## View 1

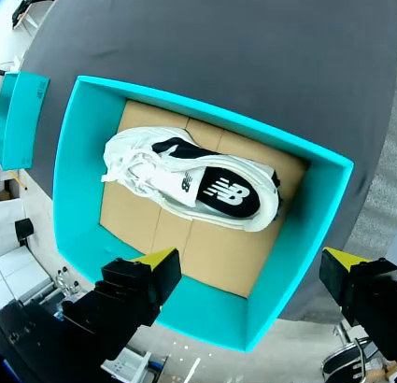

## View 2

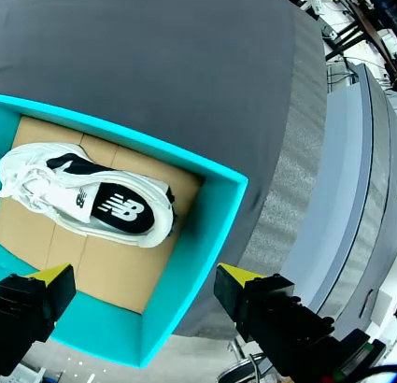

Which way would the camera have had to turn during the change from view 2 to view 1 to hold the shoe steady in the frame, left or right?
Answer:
right
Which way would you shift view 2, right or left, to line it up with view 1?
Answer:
right
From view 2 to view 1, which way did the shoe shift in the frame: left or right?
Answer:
right
